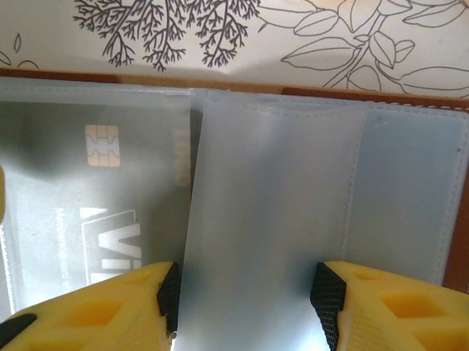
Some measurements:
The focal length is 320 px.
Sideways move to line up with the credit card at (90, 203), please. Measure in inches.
1.7 inches to the left.

